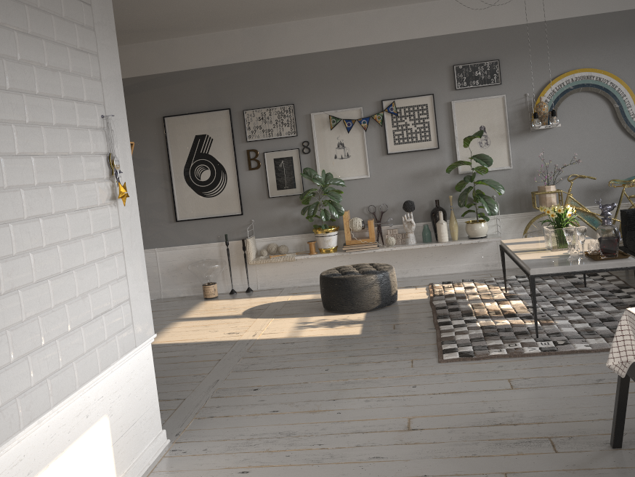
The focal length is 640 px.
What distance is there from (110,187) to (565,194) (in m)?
5.34

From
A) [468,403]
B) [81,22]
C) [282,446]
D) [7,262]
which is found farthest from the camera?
[468,403]

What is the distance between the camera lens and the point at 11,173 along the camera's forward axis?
2.33 metres

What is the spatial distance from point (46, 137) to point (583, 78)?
584cm

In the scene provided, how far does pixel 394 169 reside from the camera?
7.15 metres

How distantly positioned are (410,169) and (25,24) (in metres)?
5.14

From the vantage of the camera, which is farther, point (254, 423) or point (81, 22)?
point (254, 423)

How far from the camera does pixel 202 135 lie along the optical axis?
291 inches

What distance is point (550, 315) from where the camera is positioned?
16.4 ft

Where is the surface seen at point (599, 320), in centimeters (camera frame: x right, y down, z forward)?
(208, 60, 477)

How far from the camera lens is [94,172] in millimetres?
2939

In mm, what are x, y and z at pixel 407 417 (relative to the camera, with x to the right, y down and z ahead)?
(480, 953, 3501)

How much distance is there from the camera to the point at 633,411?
10.6ft

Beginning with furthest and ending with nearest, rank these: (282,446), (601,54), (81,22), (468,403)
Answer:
(601,54), (468,403), (282,446), (81,22)

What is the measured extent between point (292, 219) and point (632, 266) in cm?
391

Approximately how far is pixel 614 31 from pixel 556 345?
4.03 m

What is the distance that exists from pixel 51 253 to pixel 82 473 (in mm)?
915

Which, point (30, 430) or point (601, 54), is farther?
point (601, 54)

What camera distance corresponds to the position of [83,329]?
275 cm

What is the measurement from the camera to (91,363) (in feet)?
9.17

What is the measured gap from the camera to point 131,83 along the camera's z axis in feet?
24.4

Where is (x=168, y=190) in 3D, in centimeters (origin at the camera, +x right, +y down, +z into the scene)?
(-175, -56, 755)

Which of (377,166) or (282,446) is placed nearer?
(282,446)
